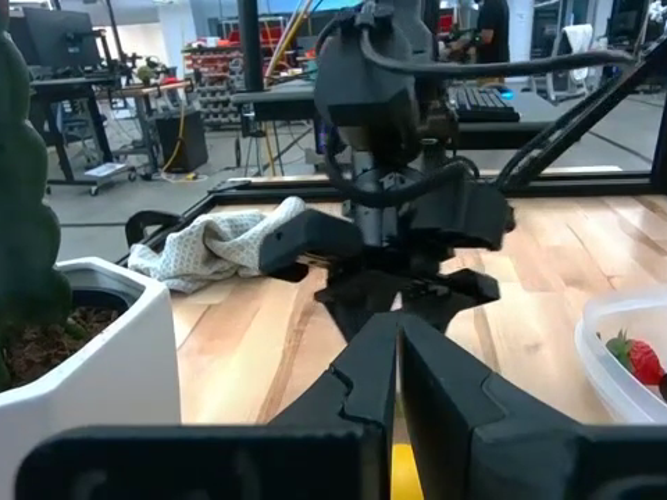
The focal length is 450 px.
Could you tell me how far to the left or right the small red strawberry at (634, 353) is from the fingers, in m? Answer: Roughly 0.20 m to the right.
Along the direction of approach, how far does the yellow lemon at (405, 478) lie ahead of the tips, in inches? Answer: I'd say 3 in.
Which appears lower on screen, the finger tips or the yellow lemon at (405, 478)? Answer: In the picture, the yellow lemon at (405, 478) appears lower than the finger tips.
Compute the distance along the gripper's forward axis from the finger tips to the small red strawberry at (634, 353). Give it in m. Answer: Estimated 0.20 m.
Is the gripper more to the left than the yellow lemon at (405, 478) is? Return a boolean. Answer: true
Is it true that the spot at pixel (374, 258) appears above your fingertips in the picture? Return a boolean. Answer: True.
